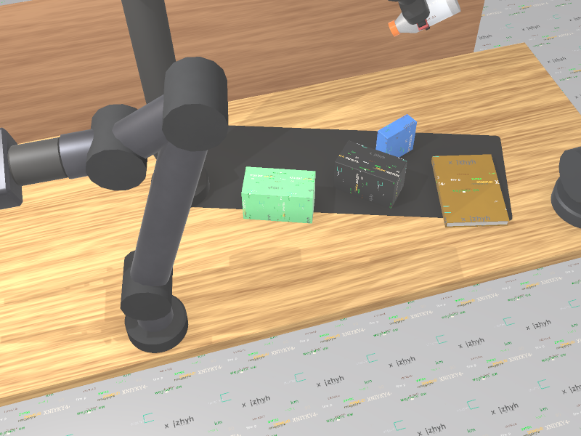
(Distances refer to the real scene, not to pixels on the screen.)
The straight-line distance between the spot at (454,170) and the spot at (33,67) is 3 feet.
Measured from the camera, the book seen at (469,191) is 5 feet away.
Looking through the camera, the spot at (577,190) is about 5 feet away.
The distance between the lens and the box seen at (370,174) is 5 feet.
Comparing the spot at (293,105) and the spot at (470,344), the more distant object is the spot at (470,344).
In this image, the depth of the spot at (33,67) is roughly 6 feet.
